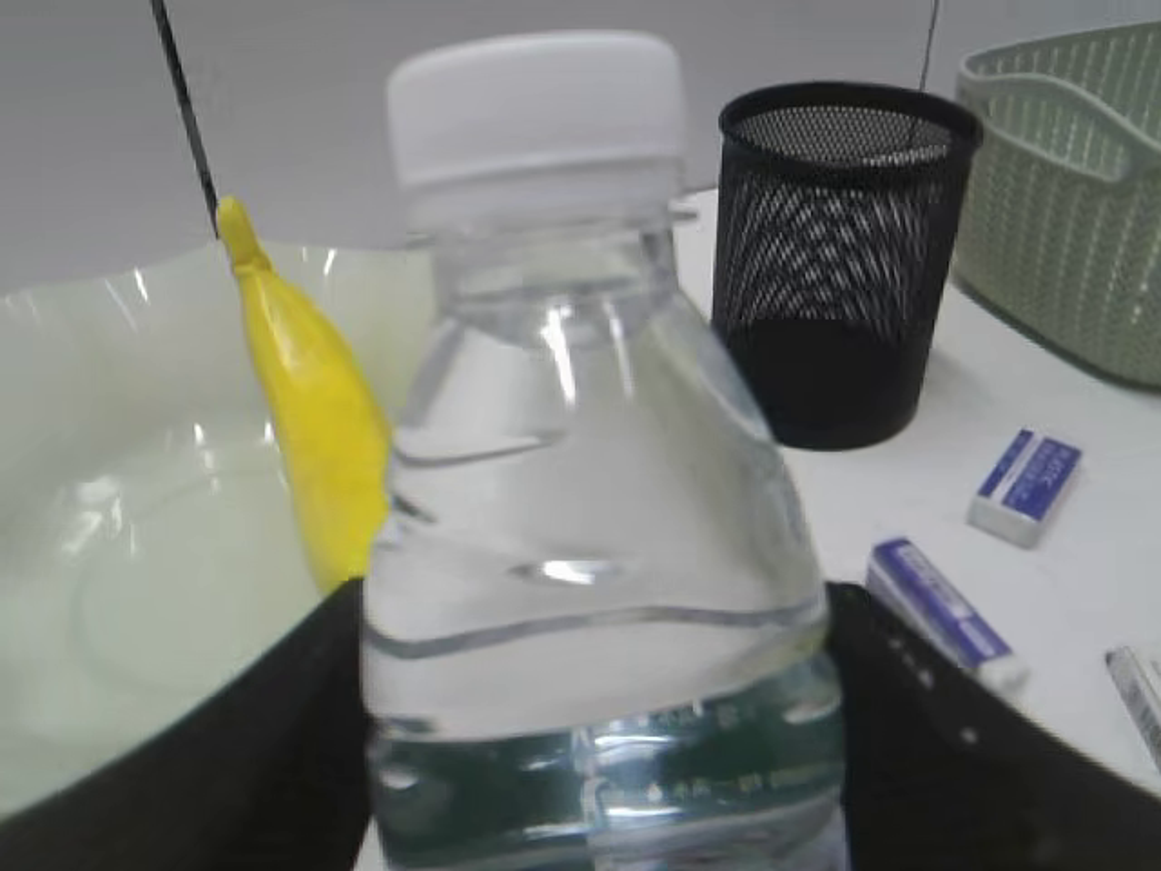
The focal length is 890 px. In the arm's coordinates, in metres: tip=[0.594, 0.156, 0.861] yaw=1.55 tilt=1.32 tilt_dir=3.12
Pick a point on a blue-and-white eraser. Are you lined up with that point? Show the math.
Blue-and-white eraser: at (1029, 481)
Going straight down, the gripper lands: below the image
Gap right in the image ≈ 0.135 m
Gap up in the image ≈ 0.136 m
Image right, in the arm's axes = (cos(yaw), sin(yaw)) = (cos(1.55), sin(1.55)) = (0.021, 1.000)
Image up, in the arm's axes = (-sin(yaw), cos(yaw)) = (-1.000, 0.021)
Move = gap right × image right + gap up × image up = 0.135 × (0.021, 1.000) + 0.136 × (-1.000, 0.021) = (-0.133, 0.138) m
New position = tip + move = (0.594, 0.156) + (-0.133, 0.138) = (0.461, 0.294) m
Length of the move = √((-0.133)² + 0.138²) = 0.192 m
Lined up (within 0.02 m)? 0.192 ≥ 0.02, so no
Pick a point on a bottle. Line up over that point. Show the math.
Bottle: at (603, 688)
Going straight down, the gripper lands: below the image
Gap right in the image ≈ 0.000 m
Gap up in the image ≈ -0.028 m, after correcting for the viewing angle (in raw pixels, the point is above the landing spot)
Image right, in the arm's axes = (cos(yaw), sin(yaw)) = (cos(1.55), sin(1.55)) = (0.021, 1.000)
Image up, in the arm's axes = (-sin(yaw), cos(yaw)) = (-1.000, 0.021)
Move = gap right × image right + gap up × image up = 0.000 × (0.021, 1.000) + (-0.028) × (-1.000, 0.021) = (0.028, -0.001) m
New position = tip + move = (0.594, 0.156) + (0.028, -0.001) = (0.622, 0.155) m
Length of the move = √(0.028² + (-0.001)²) = 0.028 m
Already lined up (within 0.02 m)? 0.028 ≥ 0.02, so no
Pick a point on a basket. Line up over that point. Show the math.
Basket: at (1058, 253)
Going straight down, the gripper lands: below the image
Gap right in the image ≈ 0.172 m
Gap up in the image ≈ 0.229 m
Image right, in the arm's axes = (cos(yaw), sin(yaw)) = (cos(1.55), sin(1.55)) = (0.021, 1.000)
Image up, in the arm's axes = (-sin(yaw), cos(yaw)) = (-1.000, 0.021)
Move = gap right × image right + gap up × image up = 0.172 × (0.021, 1.000) + 0.229 × (-1.000, 0.021) = (-0.225, 0.177) m
New position = tip + move = (0.594, 0.156) + (-0.225, 0.177) = (0.369, 0.333) m
Length of the move = √((-0.225)² + 0.177²) = 0.286 m
Already lined up (within 0.02 m)? 0.286 ≥ 0.02, so no
